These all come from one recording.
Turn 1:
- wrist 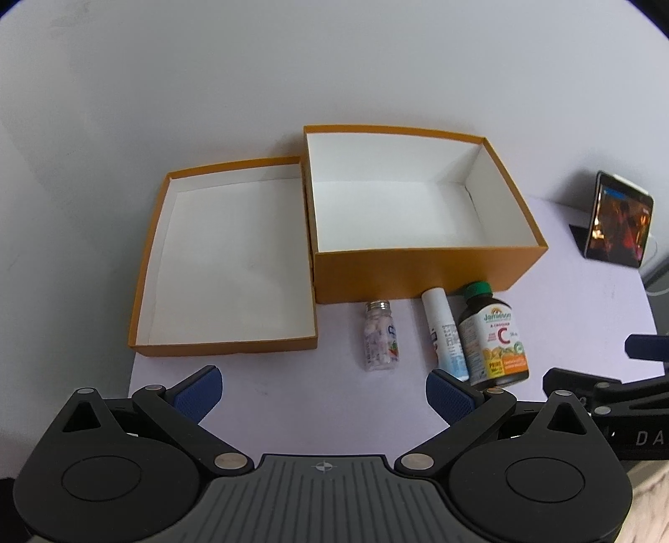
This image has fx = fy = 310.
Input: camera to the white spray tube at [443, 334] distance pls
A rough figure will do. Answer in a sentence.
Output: It's 36cm away.
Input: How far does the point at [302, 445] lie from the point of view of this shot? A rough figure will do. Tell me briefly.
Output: About 32cm.
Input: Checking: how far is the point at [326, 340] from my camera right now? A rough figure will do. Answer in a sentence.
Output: I'd estimate 38cm.
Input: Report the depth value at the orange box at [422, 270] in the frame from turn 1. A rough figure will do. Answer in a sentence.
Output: It's about 35cm away.
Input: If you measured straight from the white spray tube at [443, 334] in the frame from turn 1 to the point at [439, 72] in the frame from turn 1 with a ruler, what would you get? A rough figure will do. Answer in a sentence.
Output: It comes to 37cm.
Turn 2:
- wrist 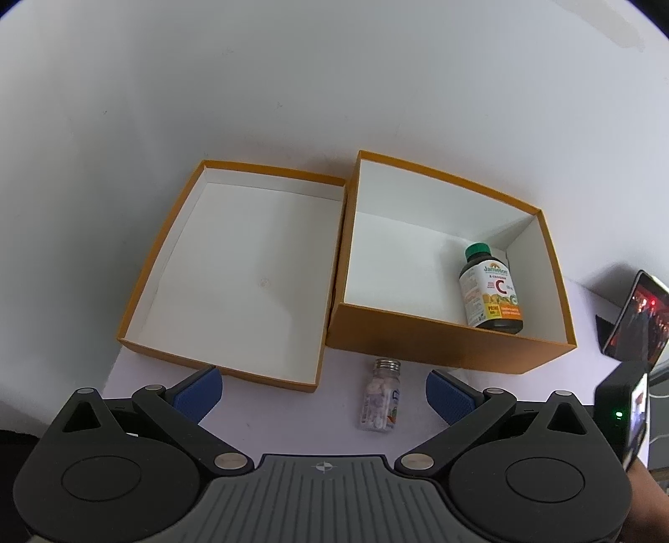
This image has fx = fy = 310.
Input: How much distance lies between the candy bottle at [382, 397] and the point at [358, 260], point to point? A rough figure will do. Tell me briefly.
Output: Close to 19cm.
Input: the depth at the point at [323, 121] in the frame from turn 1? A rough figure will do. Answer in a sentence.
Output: It's 44cm away.
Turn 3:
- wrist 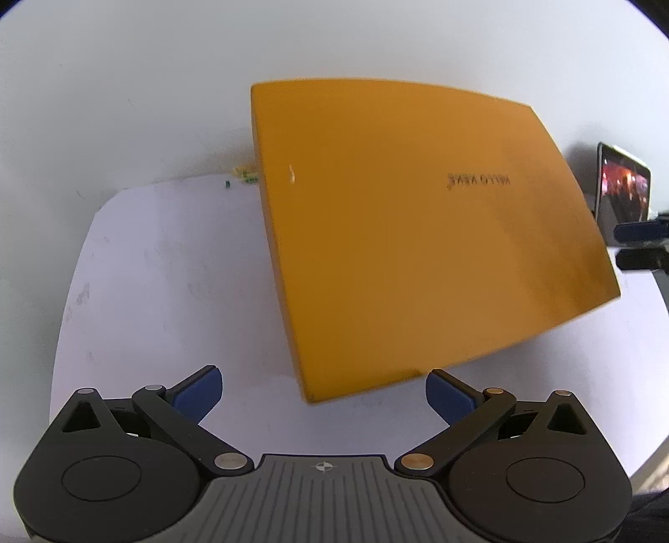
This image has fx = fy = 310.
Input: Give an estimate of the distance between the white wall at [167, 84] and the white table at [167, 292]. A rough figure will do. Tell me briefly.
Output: Roughly 21cm in a straight line.
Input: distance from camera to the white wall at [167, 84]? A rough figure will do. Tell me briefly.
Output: Roughly 22cm.
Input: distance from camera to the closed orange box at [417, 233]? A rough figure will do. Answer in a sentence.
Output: That's 19cm.
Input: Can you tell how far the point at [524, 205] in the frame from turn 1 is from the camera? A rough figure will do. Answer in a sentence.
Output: I'd estimate 36cm.
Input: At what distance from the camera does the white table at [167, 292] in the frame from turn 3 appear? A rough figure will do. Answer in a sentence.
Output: Its depth is about 27cm.
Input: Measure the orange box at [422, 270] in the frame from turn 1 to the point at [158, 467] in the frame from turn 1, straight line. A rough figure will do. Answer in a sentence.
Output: The distance is about 34cm.
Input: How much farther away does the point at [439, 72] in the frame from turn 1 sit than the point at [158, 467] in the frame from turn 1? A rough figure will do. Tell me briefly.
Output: By about 29cm.
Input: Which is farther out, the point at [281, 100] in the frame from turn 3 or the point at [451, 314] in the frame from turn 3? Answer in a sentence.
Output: That would be the point at [281, 100] in the frame from turn 3.
